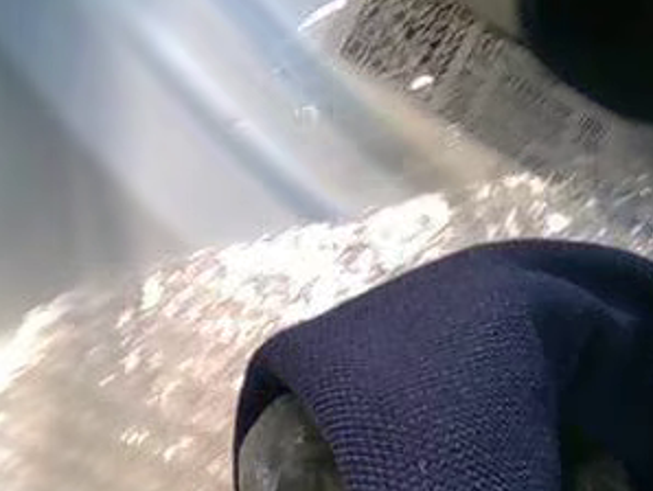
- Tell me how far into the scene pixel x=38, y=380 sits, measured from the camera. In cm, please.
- ~19.4 cm
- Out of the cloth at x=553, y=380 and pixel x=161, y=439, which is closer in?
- the cloth at x=553, y=380
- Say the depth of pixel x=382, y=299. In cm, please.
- ~8.6 cm
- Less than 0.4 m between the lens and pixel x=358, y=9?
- yes
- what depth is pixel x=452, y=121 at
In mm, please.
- ~185 mm
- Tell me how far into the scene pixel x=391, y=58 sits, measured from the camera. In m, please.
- ~0.188 m
